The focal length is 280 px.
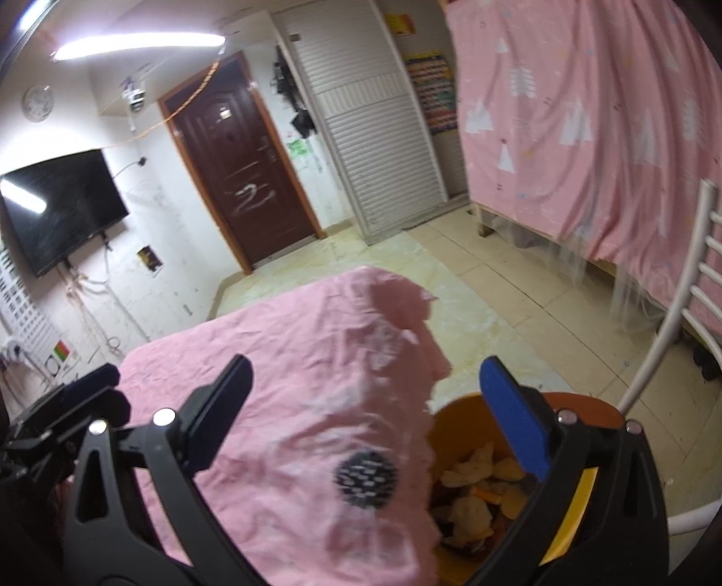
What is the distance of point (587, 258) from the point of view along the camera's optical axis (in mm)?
859

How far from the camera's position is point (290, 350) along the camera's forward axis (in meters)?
0.28

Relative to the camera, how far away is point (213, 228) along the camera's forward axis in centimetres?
233.4

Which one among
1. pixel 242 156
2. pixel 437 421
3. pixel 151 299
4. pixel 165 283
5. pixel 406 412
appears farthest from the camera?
pixel 242 156

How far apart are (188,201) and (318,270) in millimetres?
1451

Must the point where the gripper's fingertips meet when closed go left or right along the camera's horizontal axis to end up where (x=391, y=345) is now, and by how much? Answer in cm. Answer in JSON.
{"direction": "right", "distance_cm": 2.4}

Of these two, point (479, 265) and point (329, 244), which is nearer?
point (479, 265)

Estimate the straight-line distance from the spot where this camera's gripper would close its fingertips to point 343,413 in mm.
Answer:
96

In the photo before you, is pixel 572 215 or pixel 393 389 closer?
pixel 393 389

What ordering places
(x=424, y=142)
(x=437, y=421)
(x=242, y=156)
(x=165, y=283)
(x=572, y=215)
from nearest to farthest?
1. (x=437, y=421)
2. (x=572, y=215)
3. (x=165, y=283)
4. (x=424, y=142)
5. (x=242, y=156)

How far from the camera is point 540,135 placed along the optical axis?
0.91m

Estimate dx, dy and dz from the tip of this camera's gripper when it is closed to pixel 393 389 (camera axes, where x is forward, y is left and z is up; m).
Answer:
(0.107, -0.024, -0.058)

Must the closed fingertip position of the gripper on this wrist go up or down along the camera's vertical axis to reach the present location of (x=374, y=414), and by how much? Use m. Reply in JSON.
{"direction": "down", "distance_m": 0.067}

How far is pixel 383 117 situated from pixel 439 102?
0.51 meters

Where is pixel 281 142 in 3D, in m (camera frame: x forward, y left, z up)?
(2.140, 0.738, 1.243)

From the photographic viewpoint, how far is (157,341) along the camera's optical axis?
0.44 metres

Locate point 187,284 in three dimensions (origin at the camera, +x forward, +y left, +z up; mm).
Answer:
(1938, 1453, -2)

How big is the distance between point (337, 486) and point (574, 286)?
1407 millimetres

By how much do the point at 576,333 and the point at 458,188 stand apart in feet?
5.31

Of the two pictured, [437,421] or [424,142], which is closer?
[437,421]

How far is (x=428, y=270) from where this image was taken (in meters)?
1.64

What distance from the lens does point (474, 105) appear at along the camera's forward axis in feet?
3.90

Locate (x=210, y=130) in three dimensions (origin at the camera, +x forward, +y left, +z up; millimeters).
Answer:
(1941, 1404, 1393)

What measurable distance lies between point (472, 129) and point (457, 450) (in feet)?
4.97

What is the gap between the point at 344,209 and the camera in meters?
2.52

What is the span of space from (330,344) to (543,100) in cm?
126.9

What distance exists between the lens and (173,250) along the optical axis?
1888 mm
